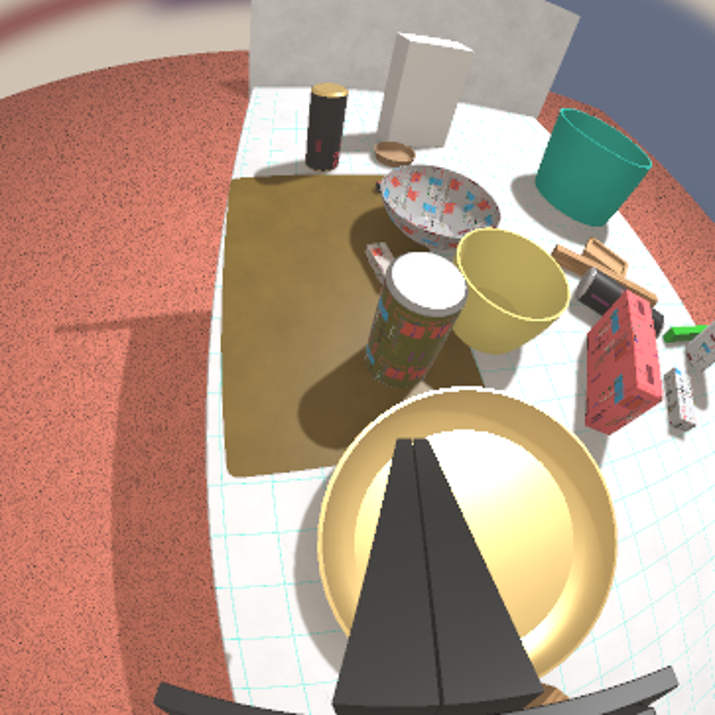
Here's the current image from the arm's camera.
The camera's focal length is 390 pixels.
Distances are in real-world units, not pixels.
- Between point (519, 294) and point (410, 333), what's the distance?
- 218 mm
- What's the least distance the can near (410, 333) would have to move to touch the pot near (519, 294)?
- 30 mm
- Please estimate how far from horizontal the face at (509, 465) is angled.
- 0°
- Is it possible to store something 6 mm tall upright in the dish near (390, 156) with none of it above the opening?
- Yes
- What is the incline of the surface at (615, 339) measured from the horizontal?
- 90°
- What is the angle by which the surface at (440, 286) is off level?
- 0°
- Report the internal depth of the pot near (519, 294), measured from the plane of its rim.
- 82 mm
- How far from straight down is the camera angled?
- 32°
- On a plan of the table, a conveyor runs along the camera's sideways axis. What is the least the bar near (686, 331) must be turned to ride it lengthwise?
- 8°
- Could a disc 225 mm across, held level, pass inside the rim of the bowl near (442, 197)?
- No
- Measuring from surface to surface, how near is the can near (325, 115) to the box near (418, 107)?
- 117 mm
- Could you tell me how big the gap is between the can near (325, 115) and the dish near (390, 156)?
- 68 mm
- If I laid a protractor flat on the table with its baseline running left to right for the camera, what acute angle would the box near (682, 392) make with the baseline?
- 70°
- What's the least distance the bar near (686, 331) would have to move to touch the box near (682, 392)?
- 69 mm
